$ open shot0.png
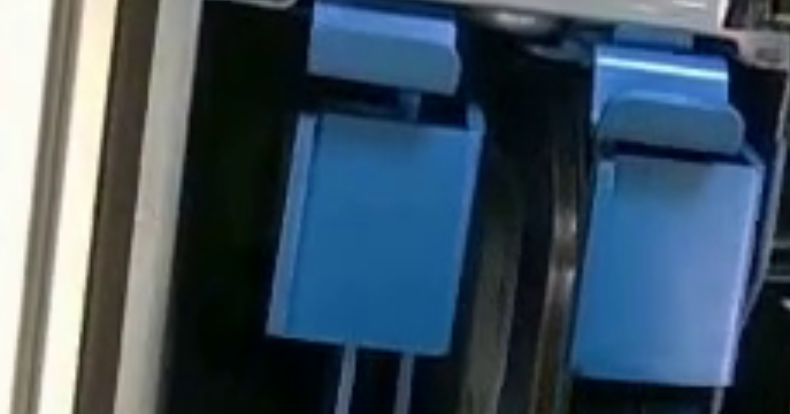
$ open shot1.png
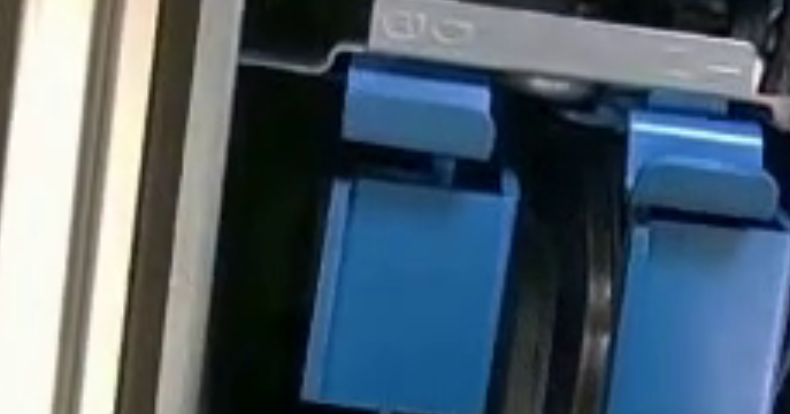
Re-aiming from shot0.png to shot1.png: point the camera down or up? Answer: up
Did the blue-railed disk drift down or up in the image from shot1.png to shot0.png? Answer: up
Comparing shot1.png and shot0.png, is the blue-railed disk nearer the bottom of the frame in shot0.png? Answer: no
